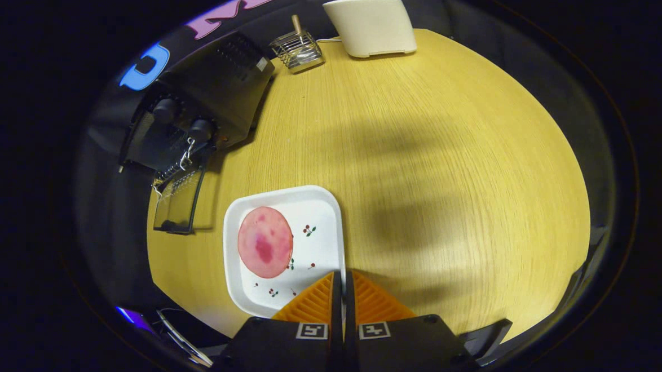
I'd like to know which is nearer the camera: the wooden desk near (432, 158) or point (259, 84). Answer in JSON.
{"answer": "wooden desk near (432, 158)"}

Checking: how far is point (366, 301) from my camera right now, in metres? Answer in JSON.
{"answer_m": 0.088}

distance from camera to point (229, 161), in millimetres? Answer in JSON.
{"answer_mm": 268}

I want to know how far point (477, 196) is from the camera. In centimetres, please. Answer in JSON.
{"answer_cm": 12.7}

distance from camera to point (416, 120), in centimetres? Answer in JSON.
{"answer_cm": 17.3}

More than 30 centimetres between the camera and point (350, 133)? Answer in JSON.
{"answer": false}

